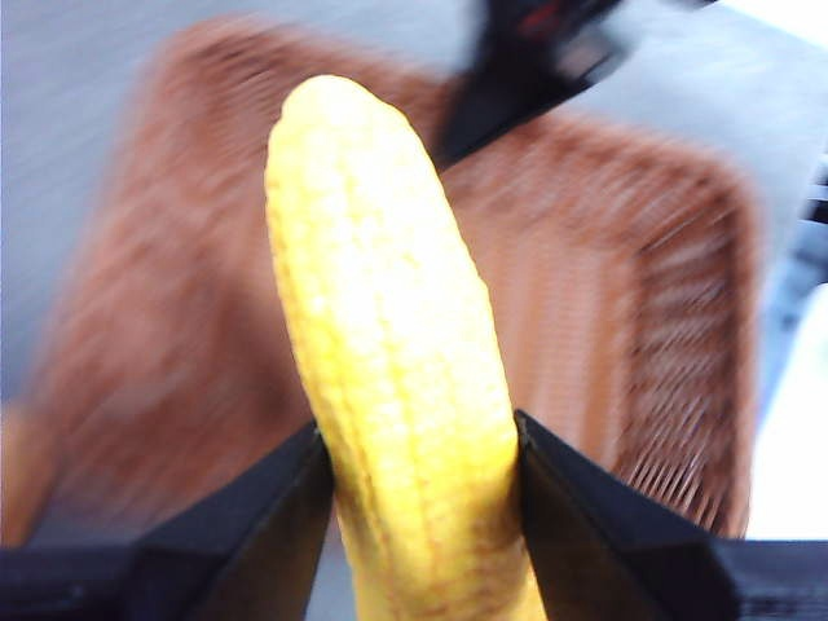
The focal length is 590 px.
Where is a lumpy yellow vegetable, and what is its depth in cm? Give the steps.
Pixel: (388, 349)
Opposite edges: (302, 379), (494, 332)
Span in pixels = √((494 - 302)² + (379 - 332)²) = 198 px
True span ≈ 3.5 cm
Distance from the camera = focal length · true span / span in pixels = 590 · 3.5 / 198 = 10.4 cm
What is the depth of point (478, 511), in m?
0.104
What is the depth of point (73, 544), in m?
0.078
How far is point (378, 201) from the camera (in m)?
0.097
